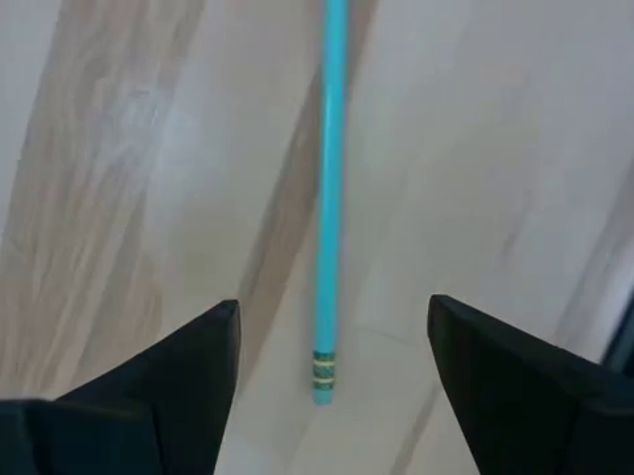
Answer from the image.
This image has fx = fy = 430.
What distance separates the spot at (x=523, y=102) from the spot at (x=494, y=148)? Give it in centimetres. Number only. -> 1.9
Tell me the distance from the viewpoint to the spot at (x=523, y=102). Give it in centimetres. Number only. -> 15.8
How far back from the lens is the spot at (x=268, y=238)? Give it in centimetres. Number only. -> 15.8
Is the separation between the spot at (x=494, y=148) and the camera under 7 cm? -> no
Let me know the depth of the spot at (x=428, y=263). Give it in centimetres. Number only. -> 16.3
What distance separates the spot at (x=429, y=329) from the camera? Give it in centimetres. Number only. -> 11.0
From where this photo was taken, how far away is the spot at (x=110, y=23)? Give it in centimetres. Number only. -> 14.5
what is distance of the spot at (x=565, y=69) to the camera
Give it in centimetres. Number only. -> 15.8
